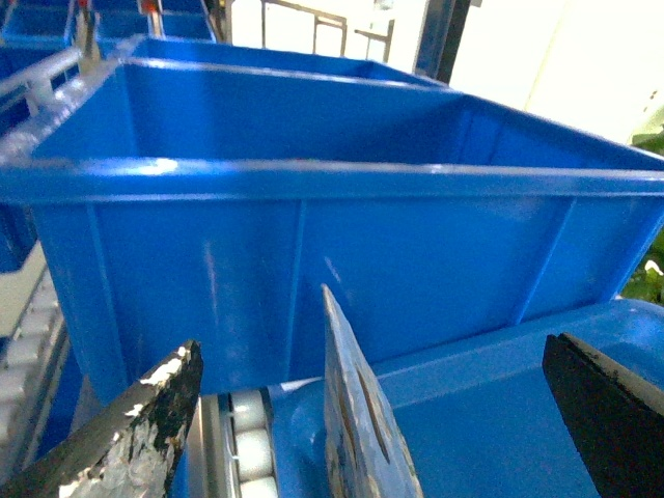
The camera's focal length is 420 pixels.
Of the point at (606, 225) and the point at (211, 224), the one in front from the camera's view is the point at (211, 224).
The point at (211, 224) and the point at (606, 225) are 0.298 meters apart.
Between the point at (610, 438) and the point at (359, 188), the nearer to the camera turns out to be the point at (610, 438).
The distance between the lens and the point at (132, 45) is 0.603 meters.
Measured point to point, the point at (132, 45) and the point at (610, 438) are 0.721 meters apart.
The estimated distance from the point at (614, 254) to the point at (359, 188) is 0.264 meters.
